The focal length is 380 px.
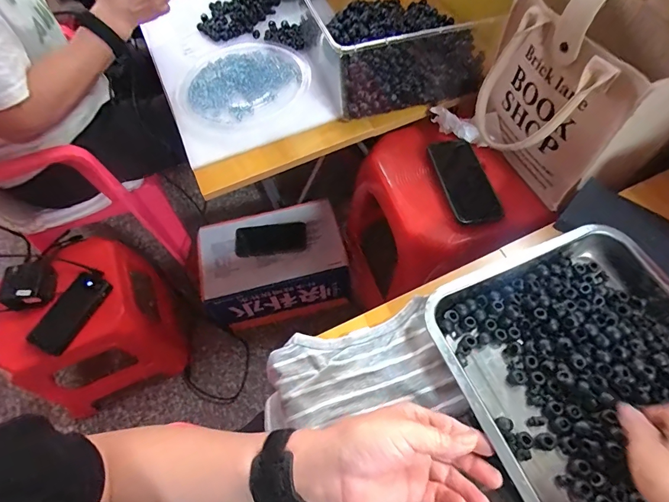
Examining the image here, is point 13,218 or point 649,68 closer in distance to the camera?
point 649,68

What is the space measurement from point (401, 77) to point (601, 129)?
30.0 centimetres

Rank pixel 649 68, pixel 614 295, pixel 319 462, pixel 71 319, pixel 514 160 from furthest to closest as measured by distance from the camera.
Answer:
pixel 71 319 > pixel 514 160 > pixel 649 68 > pixel 614 295 > pixel 319 462

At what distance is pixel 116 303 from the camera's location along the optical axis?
74.7 cm

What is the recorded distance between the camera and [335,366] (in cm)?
40.7

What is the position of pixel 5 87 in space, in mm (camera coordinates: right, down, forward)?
(-450, -223, 522)

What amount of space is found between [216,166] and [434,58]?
41.4 centimetres

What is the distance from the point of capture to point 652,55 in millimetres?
470

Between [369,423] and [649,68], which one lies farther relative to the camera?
[649,68]

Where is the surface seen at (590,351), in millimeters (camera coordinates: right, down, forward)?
(255, 100, 380)

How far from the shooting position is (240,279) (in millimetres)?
839

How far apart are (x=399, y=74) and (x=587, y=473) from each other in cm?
57.6

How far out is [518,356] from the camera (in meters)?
0.392

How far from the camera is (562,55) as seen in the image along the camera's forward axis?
466 millimetres

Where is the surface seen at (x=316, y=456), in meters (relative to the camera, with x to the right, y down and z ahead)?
(-0.014, 0.157, 0.293)

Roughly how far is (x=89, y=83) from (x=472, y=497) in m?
0.798

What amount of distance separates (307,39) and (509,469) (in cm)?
75.4

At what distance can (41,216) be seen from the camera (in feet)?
2.451

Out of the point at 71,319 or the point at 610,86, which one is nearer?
the point at 610,86

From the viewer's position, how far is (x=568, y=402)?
0.369 metres

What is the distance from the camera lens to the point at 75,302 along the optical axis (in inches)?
29.33

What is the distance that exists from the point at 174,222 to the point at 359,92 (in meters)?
0.559

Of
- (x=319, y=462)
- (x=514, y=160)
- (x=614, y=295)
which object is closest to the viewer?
(x=319, y=462)
